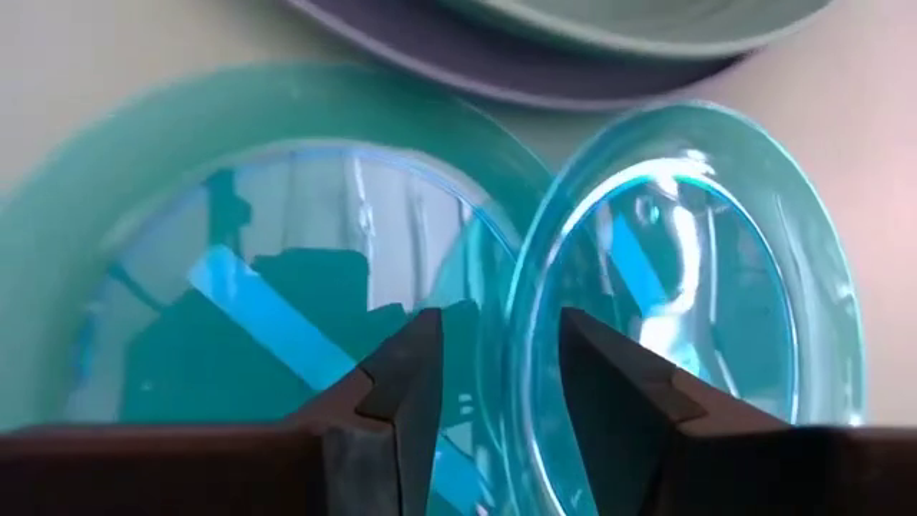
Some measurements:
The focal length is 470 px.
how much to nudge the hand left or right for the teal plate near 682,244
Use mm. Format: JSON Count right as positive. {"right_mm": 60}
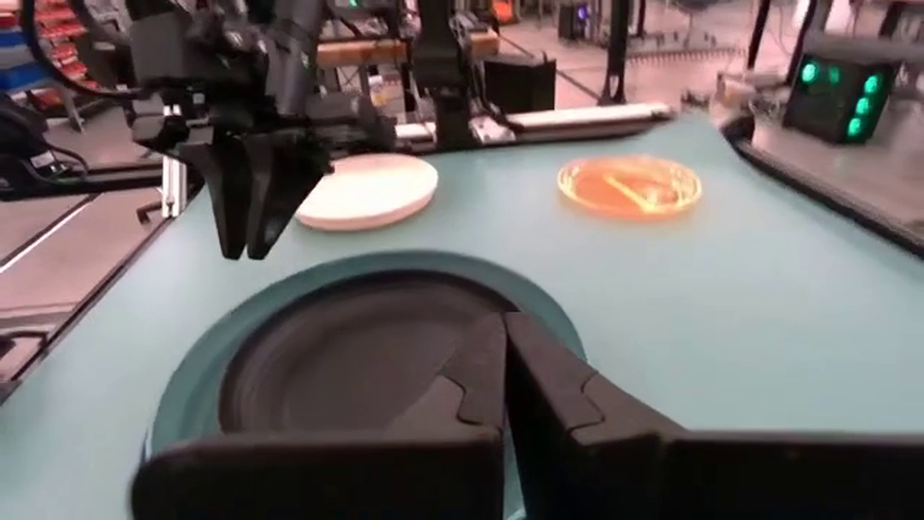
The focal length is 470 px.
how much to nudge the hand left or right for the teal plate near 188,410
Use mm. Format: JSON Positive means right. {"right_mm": -167}
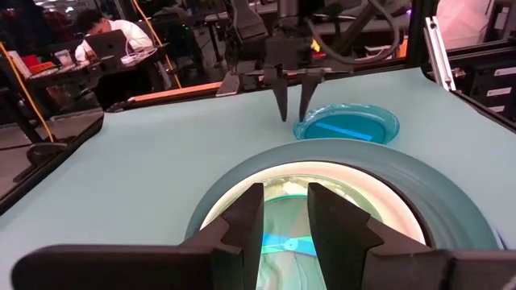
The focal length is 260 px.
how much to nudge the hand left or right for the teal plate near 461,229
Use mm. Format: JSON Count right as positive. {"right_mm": 158}
